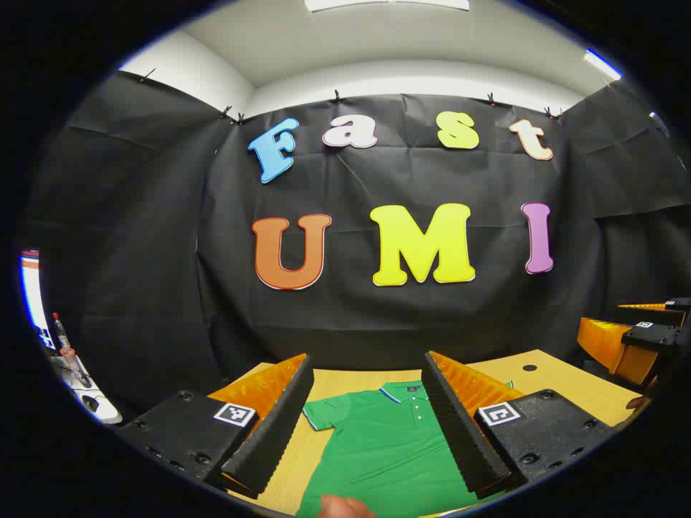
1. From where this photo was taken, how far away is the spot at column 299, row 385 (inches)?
roughly 4.3 in
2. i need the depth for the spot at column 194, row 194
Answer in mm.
roughly 841 mm
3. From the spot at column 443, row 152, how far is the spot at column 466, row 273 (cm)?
roughly 55.2 cm
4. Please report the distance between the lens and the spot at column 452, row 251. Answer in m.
roughly 0.674 m
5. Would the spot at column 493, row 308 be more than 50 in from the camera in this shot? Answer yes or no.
no
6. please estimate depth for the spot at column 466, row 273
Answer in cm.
roughly 65.5 cm
